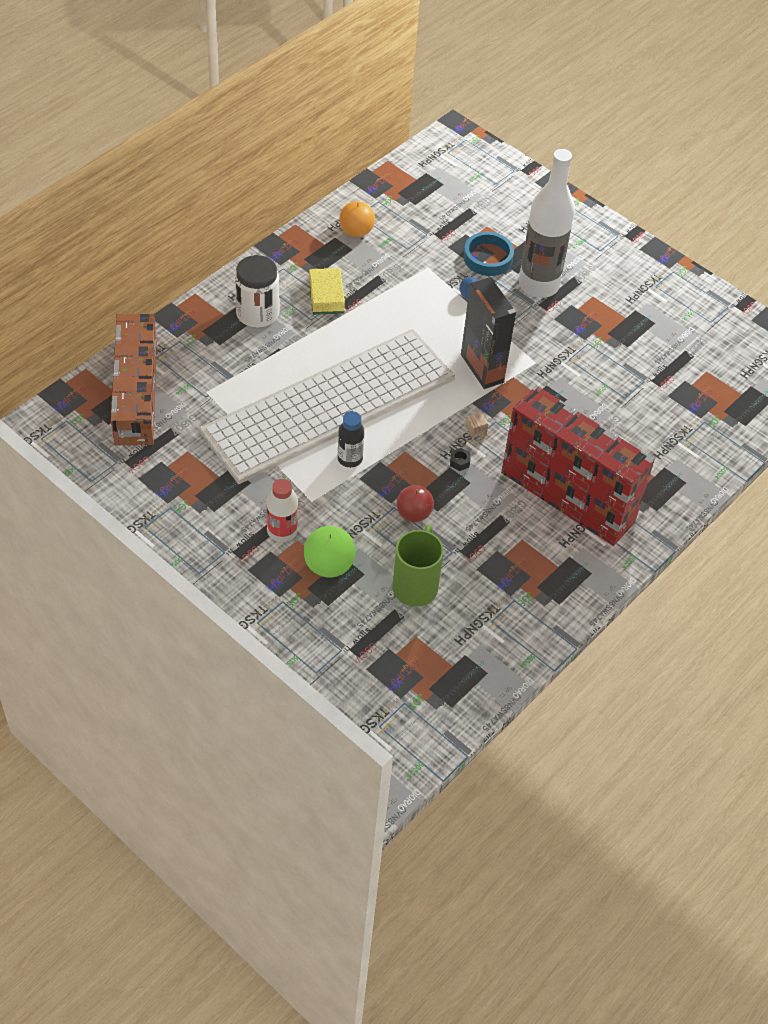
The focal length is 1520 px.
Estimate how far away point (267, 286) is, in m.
2.619
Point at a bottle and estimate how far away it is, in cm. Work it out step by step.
Location: (548, 232)
Opposite edges: (529, 218), (571, 227)
Span in pixels = √((571 - 529)² + (227 - 218)²) = 43 px
True span ≈ 7.5 cm
Distance = focal length × true span / span in pixels = 1520 × 7.5 / 43 = 265.1 cm
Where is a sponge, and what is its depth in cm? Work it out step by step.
Location: (326, 291)
Opposite edges: (310, 292), (342, 290)
Span in pixels = √((342 - 310)² + (292 - 290)²) = 32 px
True span ≈ 5.7 cm
Distance = focal length × true span / span in pixels = 1520 × 5.7 / 32 = 270.8 cm
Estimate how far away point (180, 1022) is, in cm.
289.2
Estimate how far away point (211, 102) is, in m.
2.668
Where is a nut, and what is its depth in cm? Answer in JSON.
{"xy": [457, 463], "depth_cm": 251.6}
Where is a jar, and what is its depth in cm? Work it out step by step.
Location: (257, 291)
Opposite edges: (256, 255), (256, 326)
Span in pixels = 326 - 255 = 71 px
True span ≈ 12.4 cm
Distance = focal length × true span / span in pixels = 1520 × 12.4 / 71 = 265.5 cm
